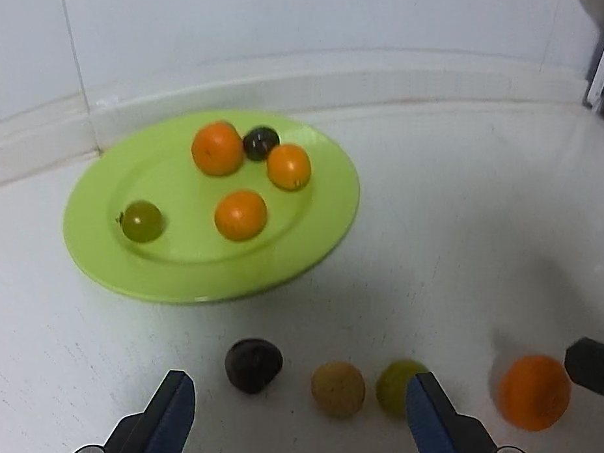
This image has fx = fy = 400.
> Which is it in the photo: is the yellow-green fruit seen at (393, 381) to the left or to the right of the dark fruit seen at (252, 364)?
Right
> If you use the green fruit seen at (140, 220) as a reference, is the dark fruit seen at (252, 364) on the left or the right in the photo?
Right
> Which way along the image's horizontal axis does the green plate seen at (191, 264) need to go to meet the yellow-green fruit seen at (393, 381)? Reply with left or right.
Right
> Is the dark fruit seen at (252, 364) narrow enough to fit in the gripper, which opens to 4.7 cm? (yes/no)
Yes
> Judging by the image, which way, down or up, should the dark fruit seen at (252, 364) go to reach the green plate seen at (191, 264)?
Up
